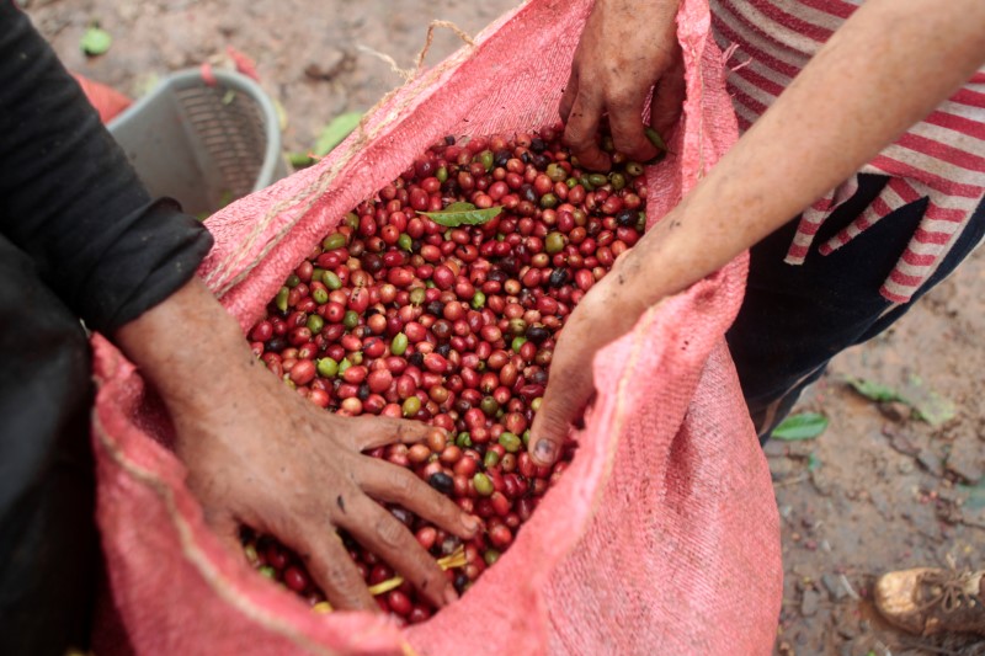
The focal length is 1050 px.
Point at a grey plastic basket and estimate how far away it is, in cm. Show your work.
Location: (202, 139)
Edges: (110, 131), (280, 147)
Span in the image = √((280 − 110)² + (147 − 131)²) = 171 px
Physical span ≈ 18.0 cm
Depth = focal length × physical span / span in the image = 1050 × 18.0 / 171 = 110.5 cm
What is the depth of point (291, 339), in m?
0.674
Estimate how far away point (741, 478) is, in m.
0.637
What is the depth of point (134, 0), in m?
1.436
